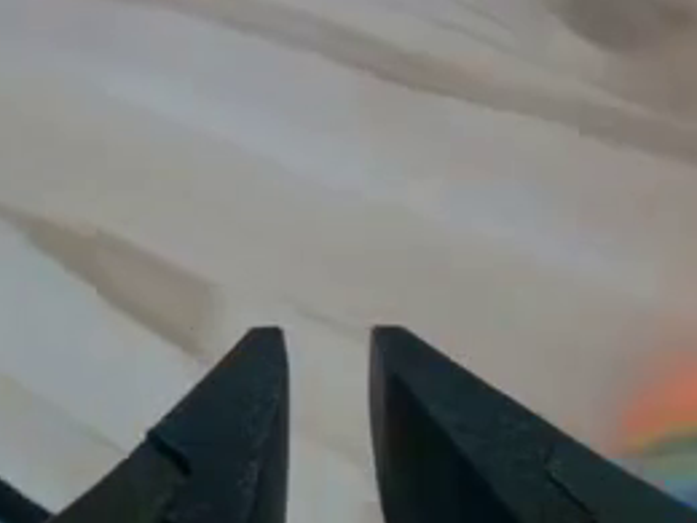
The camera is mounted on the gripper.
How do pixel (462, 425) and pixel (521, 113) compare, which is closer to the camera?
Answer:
Pixel (462, 425).
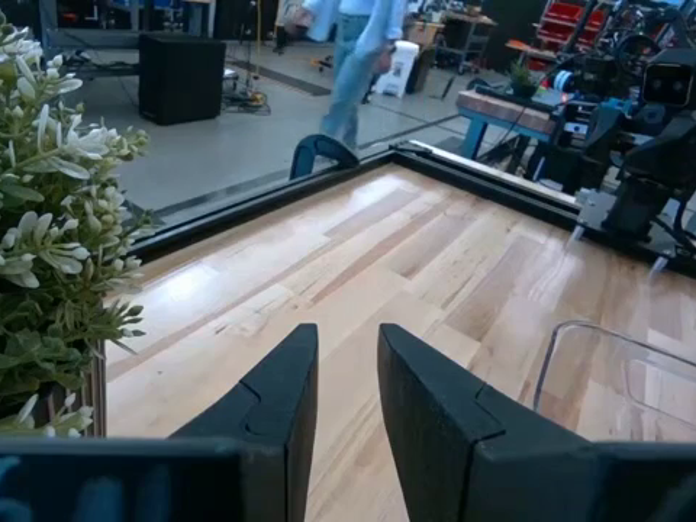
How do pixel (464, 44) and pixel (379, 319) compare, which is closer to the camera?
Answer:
Pixel (379, 319).
